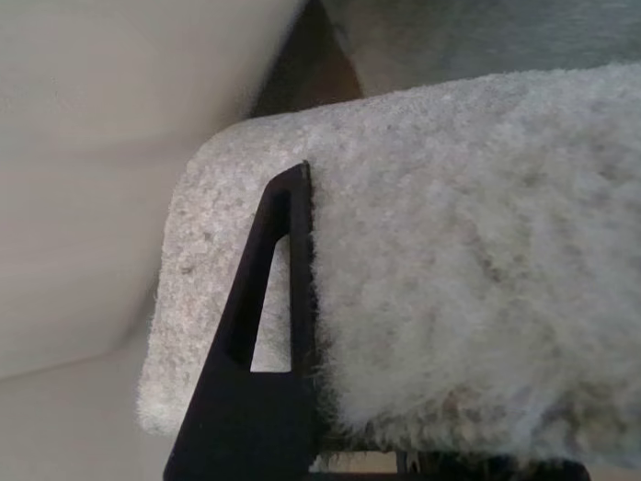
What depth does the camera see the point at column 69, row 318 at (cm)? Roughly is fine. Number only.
48
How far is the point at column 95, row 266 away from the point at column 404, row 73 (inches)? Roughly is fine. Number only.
10
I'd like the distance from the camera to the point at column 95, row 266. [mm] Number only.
382
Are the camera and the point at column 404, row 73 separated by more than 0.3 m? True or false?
True
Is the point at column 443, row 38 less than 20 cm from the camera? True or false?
False
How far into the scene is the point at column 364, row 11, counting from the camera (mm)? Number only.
441
